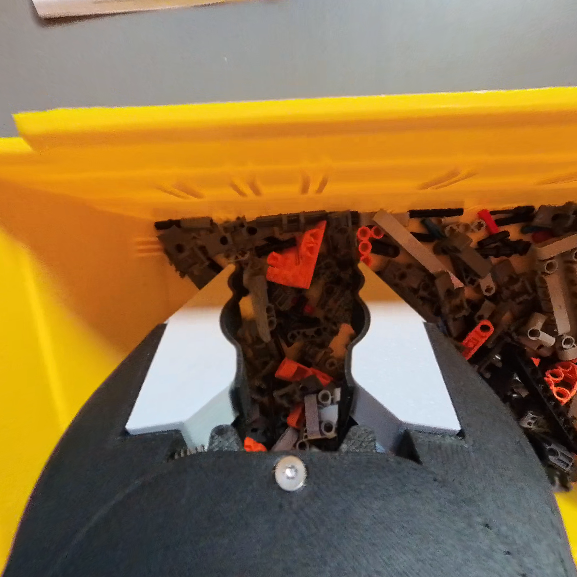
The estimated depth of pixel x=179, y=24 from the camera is 13.7 centimetres.
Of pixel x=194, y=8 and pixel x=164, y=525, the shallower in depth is pixel x=164, y=525.
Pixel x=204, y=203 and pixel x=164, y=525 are 10.4 centimetres apart.
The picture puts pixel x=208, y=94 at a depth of 14.3 centimetres.
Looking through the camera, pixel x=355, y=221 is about 14.6 centimetres away.
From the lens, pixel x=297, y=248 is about 14.7 centimetres away.
